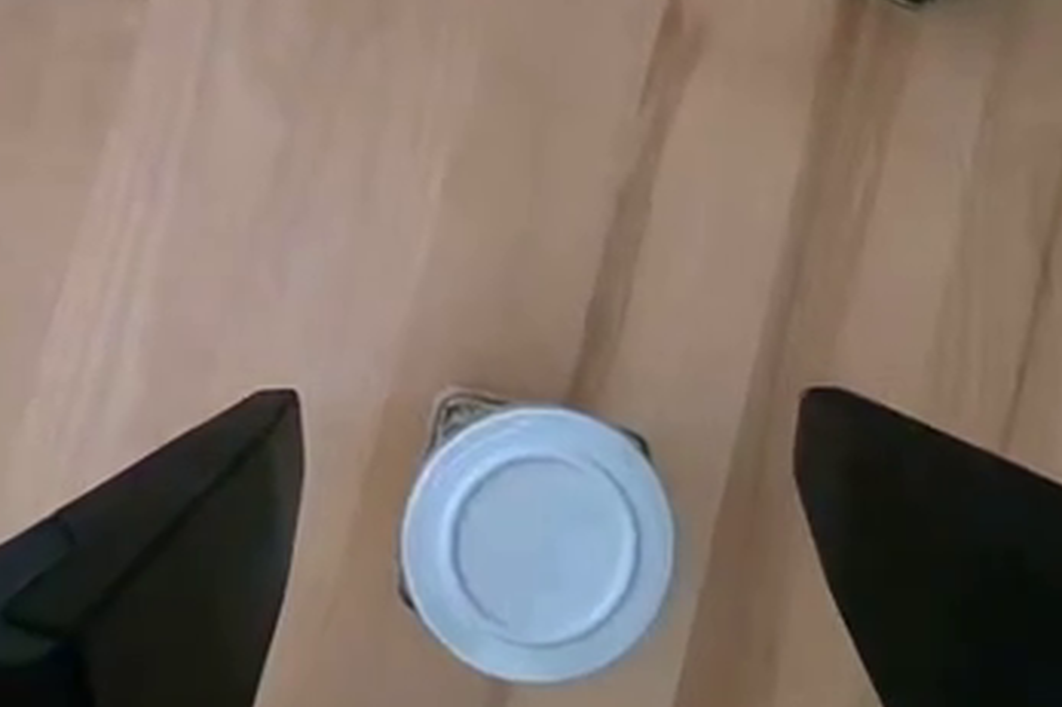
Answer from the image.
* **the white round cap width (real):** 4.4 cm.
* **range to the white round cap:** 16.0 cm.
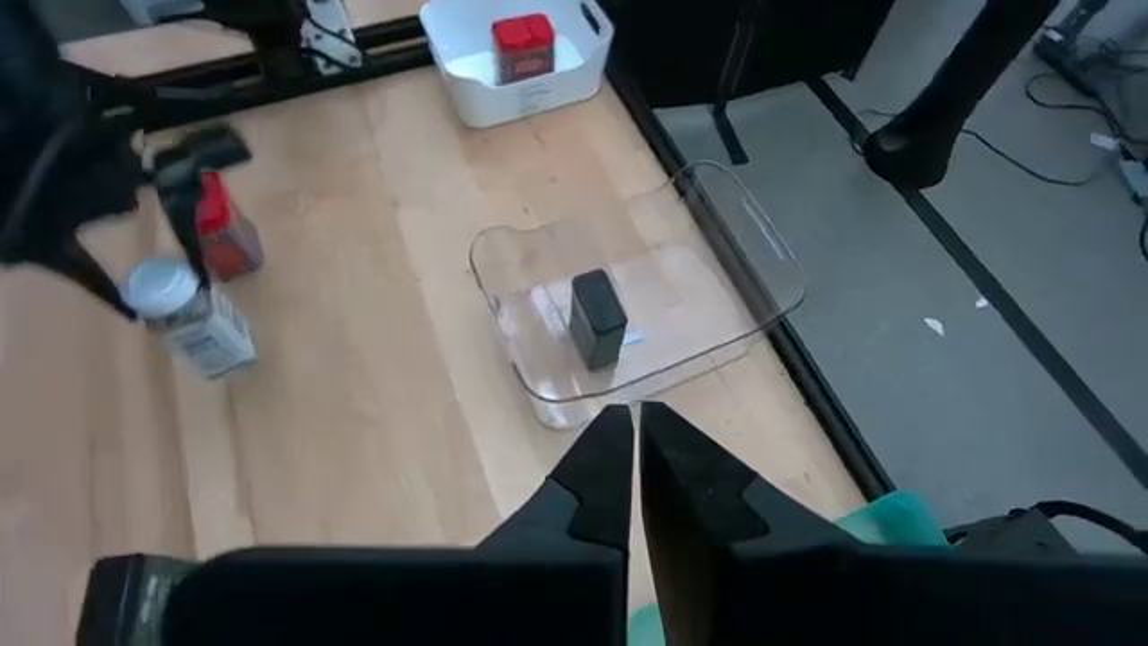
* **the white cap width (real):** 4.1 cm.
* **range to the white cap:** 38.0 cm.
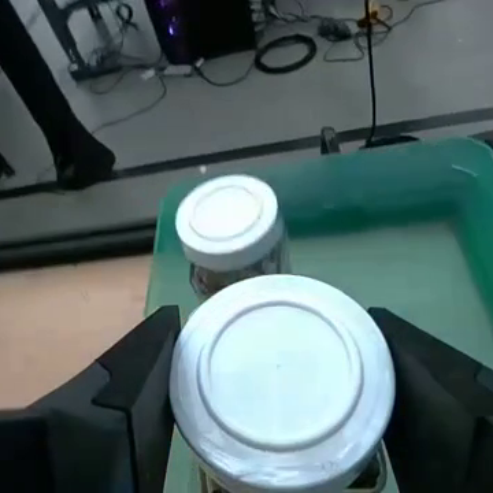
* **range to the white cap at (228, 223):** 18.3 cm.
